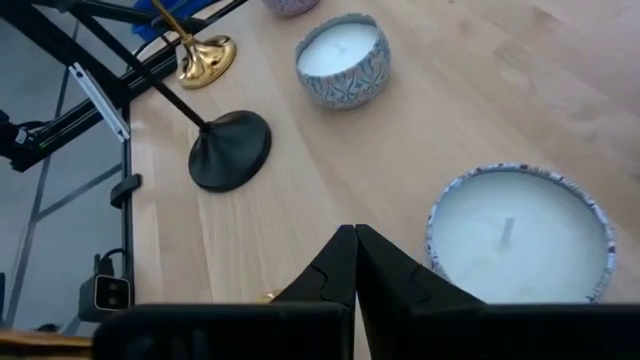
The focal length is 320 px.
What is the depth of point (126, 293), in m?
0.40
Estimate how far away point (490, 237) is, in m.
0.12
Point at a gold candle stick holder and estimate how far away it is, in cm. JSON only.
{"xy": [207, 60], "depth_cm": 30.2}
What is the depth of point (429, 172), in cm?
17.4
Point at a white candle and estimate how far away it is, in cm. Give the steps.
Pixel: (341, 46)
Edges: (299, 68), (376, 29)
Size in the image = sqrt((376 - 299)**2 + (68 - 29)**2) = 86 px
True size ~ 5.5 cm
Distance from the camera = focal length * true size / size in the image = 320 * 5.5 / 86 = 20.5 cm
